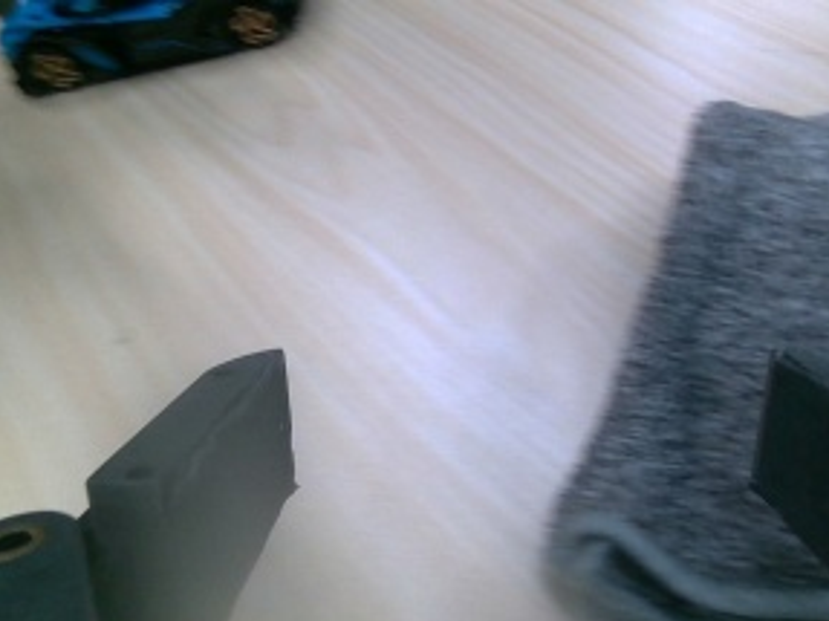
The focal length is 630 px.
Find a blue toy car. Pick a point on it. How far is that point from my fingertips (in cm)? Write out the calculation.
Where the fingertips would meet: pixel (519, 382), depth ≈ 11.2 cm
Blue toy car: pixel (131, 36), depth ≈ 26.4 cm
Forward = object depth - fingertip depth = 26.4 - 11.2 = 15.2 cm
Right of the fingertips ≈ -15.2 cm
Down from the fingertips ≈ -13.8 cm
Total distance = sqrt(forward^2 + right^2 + down^2) = sqrt(15.2^2 + (-15.2)^2 + (-13.8)^2) = 25.5 cm
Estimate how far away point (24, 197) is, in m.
0.247
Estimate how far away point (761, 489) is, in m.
0.098
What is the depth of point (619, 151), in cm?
22.0
